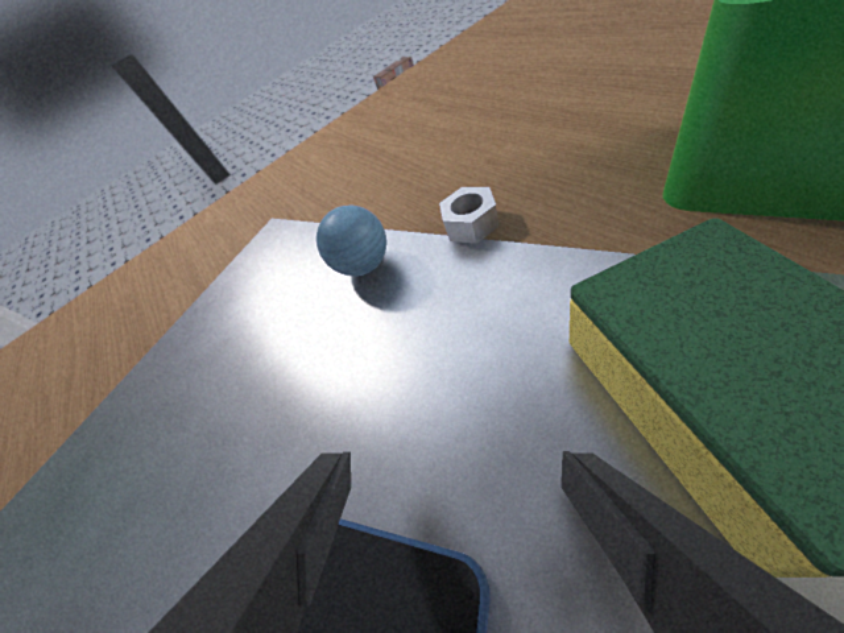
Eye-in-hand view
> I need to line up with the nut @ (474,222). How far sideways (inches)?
Right by 0.7 inches.
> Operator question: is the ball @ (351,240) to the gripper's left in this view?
Yes.
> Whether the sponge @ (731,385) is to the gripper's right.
Yes.
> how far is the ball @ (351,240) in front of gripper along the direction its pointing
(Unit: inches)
3.8 inches.
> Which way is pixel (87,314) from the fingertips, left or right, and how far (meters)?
Left by 0.318 meters.
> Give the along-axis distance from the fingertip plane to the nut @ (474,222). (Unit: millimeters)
102 millimeters.
